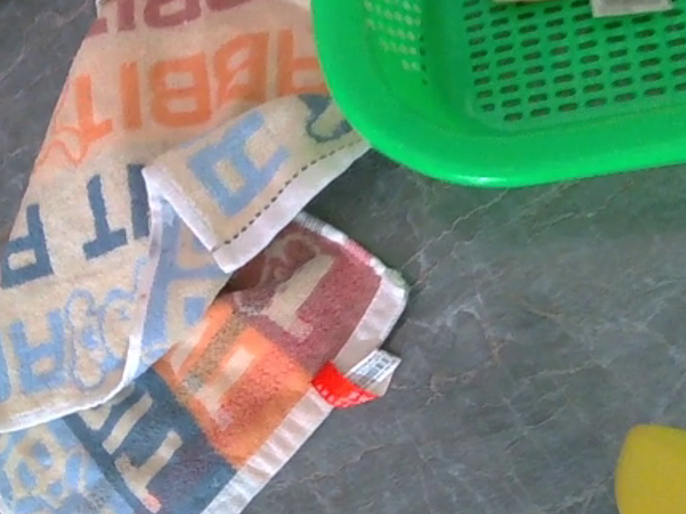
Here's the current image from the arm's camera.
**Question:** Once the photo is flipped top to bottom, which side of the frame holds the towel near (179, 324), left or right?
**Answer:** left

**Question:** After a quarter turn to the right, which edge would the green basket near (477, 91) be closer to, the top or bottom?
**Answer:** bottom

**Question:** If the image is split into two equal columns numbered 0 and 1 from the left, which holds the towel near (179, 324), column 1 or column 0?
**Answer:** column 0

